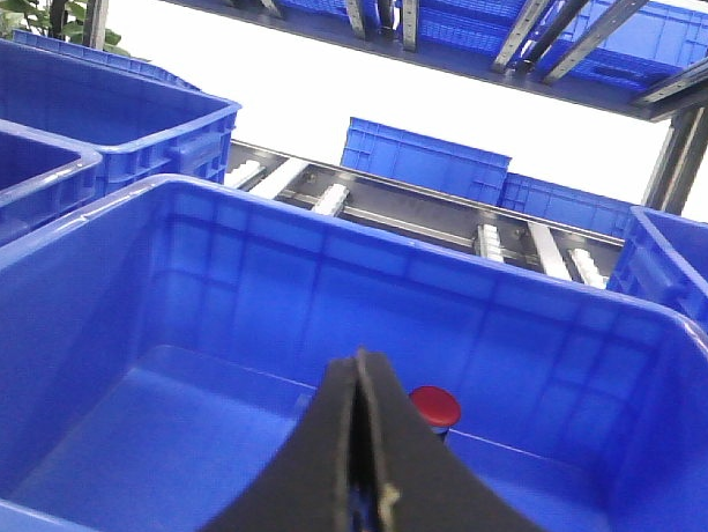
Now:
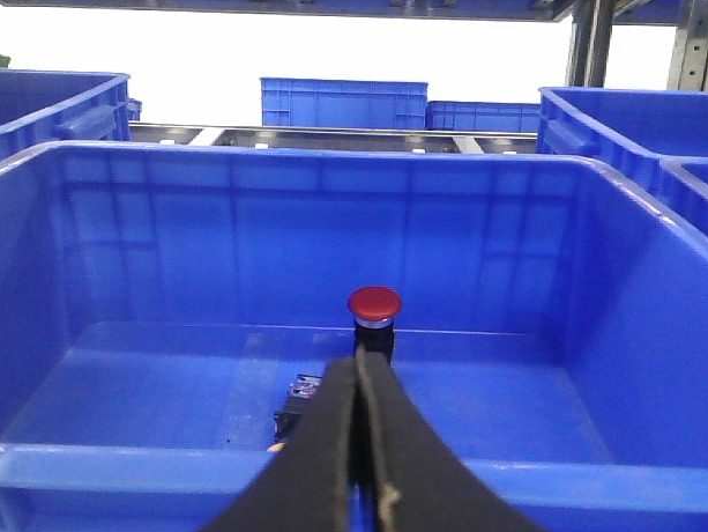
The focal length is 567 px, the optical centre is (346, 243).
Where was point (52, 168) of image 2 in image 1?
[165, 199]
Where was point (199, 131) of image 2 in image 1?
[285, 159]
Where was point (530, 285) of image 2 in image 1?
[590, 420]
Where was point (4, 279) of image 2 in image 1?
[100, 297]
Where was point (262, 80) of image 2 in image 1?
[352, 119]
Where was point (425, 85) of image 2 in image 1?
[509, 158]
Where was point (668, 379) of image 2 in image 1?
out of view
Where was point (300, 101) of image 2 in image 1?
[383, 146]
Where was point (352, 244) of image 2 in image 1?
[422, 335]
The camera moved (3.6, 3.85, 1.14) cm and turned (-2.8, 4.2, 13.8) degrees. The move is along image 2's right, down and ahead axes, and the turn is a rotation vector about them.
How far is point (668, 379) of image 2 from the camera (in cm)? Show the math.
In image 1: out of view, so can't triangulate
Estimated depth ≈ 31.5 cm
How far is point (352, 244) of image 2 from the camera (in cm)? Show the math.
In image 1: (422, 335)
Lens distortion: small
Corrected for the turn = (422, 335) rotated by (2.8, -4.2, -13.8) degrees = (396, 291)
Shift in y = 291 - 244 = 47 px
Pixels from centre = 291 - 243 = 48 px
Depth = (focal length × move down - pixels from centre × move ahead) / shift = (567 × 3.85 - 48 × 1.14) / 47 = (2182.95 - 54.72) / 47 = 2128.23 / 47 = 45.3 cm
